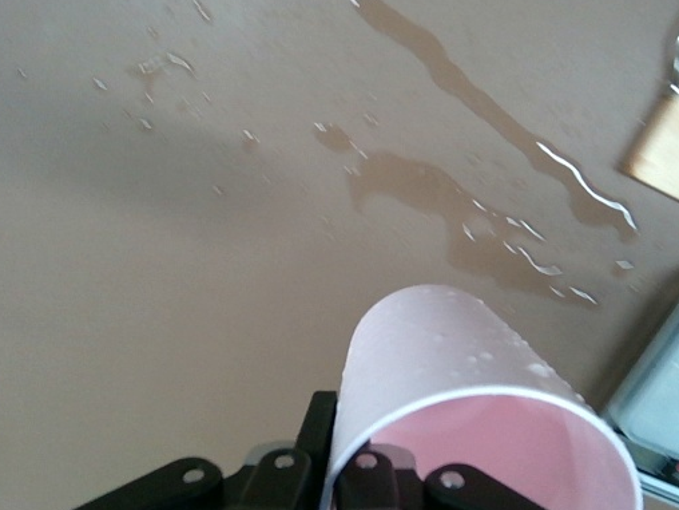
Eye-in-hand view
[INFO] point x=590, y=425 vs point x=173, y=431 nearer camera: Point x=590, y=425
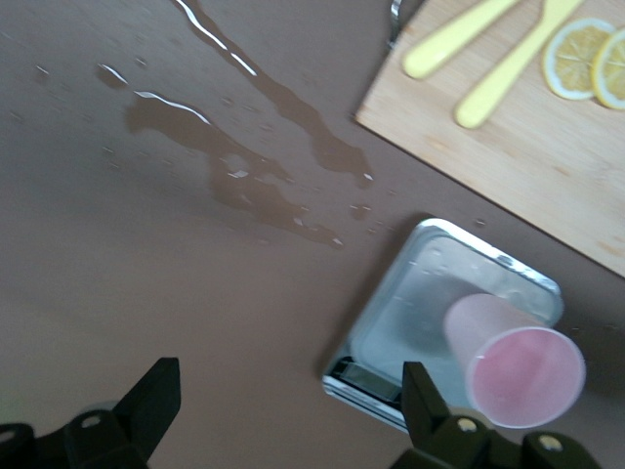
[INFO] point x=267, y=192 vs point x=60, y=431 nearer camera: Point x=60, y=431
